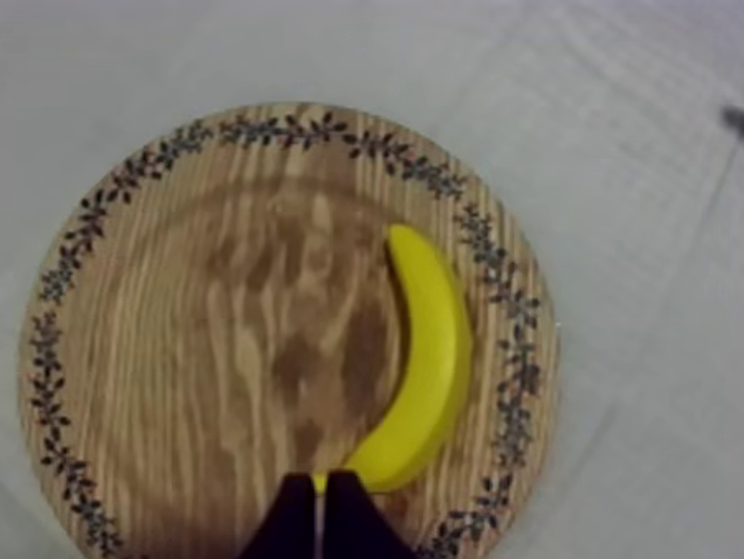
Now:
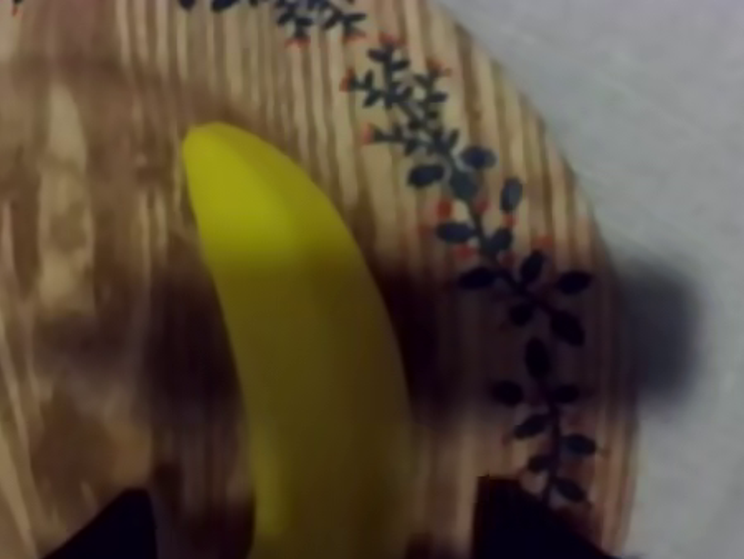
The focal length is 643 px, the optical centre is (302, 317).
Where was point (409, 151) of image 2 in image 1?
[474, 248]
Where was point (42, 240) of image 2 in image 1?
[303, 262]
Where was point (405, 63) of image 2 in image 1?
[477, 214]
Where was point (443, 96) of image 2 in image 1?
[490, 228]
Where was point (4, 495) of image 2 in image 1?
[247, 385]
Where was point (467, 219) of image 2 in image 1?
[494, 275]
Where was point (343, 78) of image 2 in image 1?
[452, 216]
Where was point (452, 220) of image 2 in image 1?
[488, 276]
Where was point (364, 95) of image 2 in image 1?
[459, 224]
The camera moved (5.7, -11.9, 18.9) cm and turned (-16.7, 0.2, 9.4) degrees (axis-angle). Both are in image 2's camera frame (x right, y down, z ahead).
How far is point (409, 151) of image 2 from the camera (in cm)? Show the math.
Same point in image 1: (474, 248)
Lens distortion: small
Corrected for the turn = (474, 248) rotated by (16.7, -0.2, -9.4) degrees = (455, 17)
Disparity in y = 17 - 151 = -134 px
Pixels from centre = 17 - 317 = -300 px
Depth = (focal length · move down - pixels from centre · move ahead) / disparity = (643 · (-11.9) - (-300) · 18.9) / (-134) = (-7651.7 - (-5670)) / (-134) = -1981.7 / (-134) = 14.8 cm
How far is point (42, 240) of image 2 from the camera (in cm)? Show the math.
Same point in image 1: (303, 262)
Lens distortion: too large to triangulate
Depth by eye ≈ 16.7 cm
